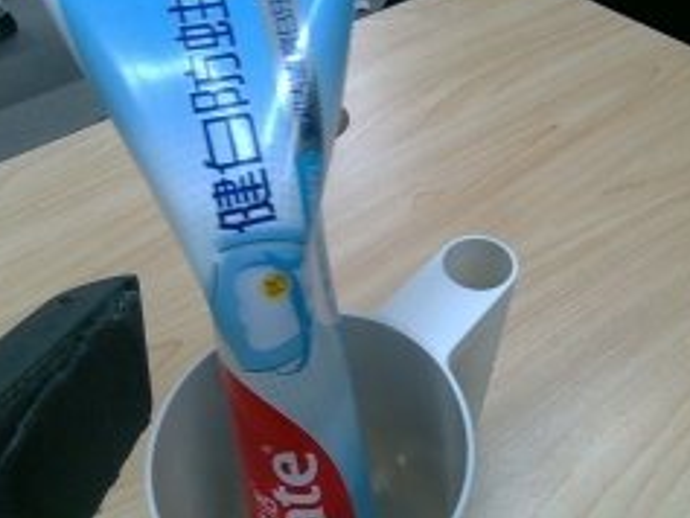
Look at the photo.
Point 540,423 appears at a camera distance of 10 inches.
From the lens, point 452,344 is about 6 inches away.
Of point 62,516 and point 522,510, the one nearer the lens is point 62,516.
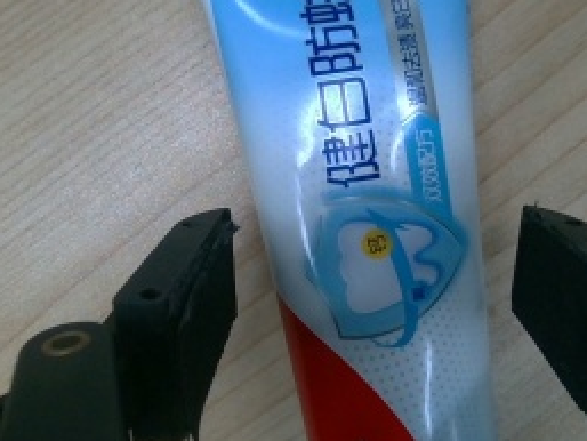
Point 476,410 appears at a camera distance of 3 inches.
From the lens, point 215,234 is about 4 inches away.
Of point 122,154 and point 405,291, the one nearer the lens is point 405,291.
